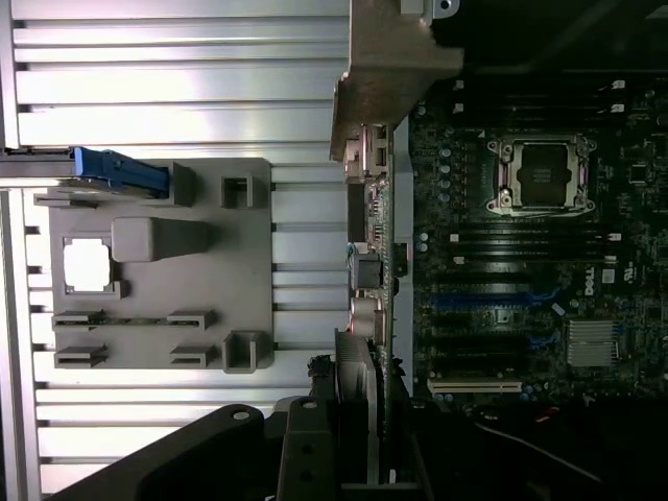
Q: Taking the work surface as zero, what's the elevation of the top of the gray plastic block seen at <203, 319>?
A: about 30 millimeters
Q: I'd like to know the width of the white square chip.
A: about 45 millimeters
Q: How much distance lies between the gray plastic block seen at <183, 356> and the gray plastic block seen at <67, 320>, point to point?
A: about 114 millimeters
